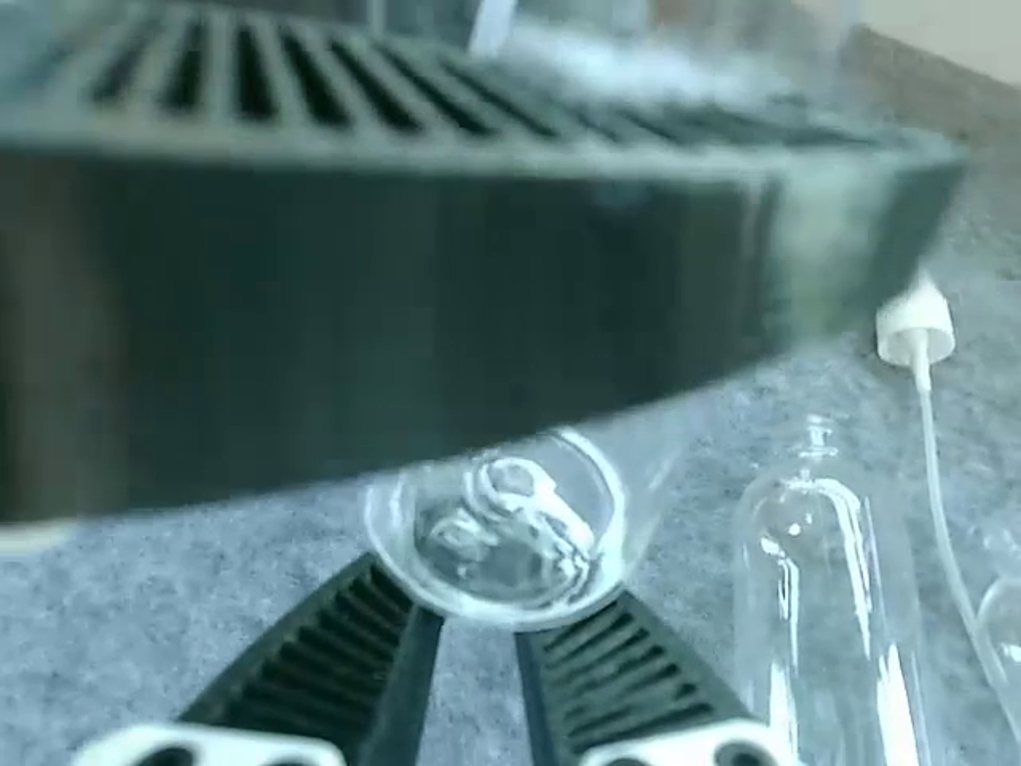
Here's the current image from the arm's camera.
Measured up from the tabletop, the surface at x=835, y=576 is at 0.0 inches.
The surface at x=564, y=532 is 3.3 inches above the tabletop.
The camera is 7.3 inches above the tabletop.
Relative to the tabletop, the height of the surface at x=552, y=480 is 3.3 inches.
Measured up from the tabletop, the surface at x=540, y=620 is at 3.5 inches.
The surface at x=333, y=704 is 3.8 inches above the tabletop.
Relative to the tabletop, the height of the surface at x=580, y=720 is 3.9 inches.
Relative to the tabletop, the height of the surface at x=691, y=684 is 3.8 inches.
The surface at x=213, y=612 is 0.0 inches above the tabletop.
